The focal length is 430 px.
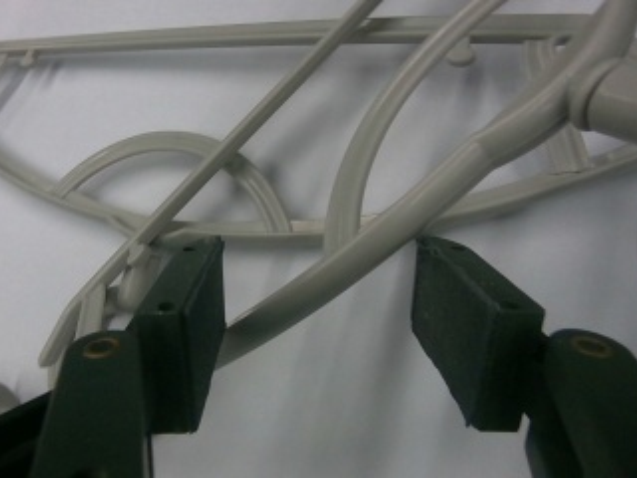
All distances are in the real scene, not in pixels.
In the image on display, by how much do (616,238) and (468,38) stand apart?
0.087m

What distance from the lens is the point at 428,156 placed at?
6.88 inches

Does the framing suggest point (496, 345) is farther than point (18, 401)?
No

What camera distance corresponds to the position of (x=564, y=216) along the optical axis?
15.7 cm

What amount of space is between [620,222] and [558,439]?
11.6 centimetres

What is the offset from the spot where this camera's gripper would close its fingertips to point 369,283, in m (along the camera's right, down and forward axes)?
(0.018, 0.009, 0.049)

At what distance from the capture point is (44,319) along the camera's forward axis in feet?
0.620

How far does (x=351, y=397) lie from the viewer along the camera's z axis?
0.499 feet

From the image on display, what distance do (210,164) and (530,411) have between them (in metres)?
0.149

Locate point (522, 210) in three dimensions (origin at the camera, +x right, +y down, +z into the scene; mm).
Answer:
(73, -10, 160)

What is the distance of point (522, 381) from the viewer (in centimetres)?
7.5

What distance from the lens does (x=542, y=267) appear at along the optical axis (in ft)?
0.502

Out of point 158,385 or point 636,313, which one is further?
point 636,313

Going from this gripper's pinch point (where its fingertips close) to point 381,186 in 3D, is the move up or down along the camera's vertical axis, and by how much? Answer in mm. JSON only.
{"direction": "up", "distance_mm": 29}

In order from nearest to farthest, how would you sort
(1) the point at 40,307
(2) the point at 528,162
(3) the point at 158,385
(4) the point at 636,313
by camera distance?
(3) the point at 158,385 < (4) the point at 636,313 < (2) the point at 528,162 < (1) the point at 40,307

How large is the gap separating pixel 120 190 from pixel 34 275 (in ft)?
0.192

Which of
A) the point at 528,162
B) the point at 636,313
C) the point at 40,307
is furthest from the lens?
the point at 40,307

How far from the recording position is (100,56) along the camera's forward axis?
23.7 cm

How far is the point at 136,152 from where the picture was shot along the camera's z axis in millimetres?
196

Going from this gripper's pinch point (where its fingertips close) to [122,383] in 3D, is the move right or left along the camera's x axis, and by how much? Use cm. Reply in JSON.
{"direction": "left", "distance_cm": 2.9}

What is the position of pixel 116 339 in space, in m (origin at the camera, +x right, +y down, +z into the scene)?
(-0.033, 0.016, 0.068)

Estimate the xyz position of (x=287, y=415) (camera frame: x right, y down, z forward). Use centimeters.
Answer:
(-1.1, 6.3, 15.4)

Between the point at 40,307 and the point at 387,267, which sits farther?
the point at 40,307

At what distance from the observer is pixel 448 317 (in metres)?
0.088

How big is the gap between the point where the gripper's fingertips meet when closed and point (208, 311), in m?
0.037

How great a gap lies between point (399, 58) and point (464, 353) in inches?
5.91

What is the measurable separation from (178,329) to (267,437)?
0.328 feet
